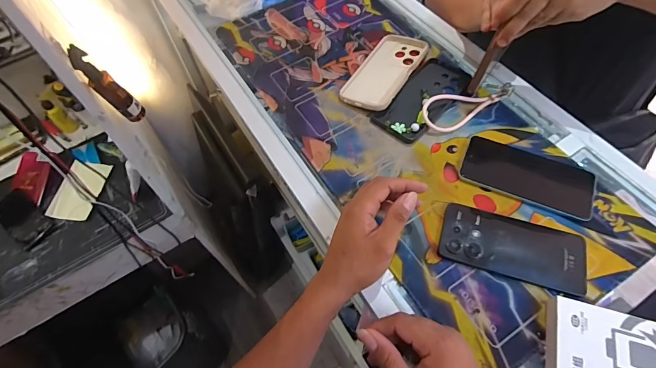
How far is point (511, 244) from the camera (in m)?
0.418
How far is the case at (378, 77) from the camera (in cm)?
57.1
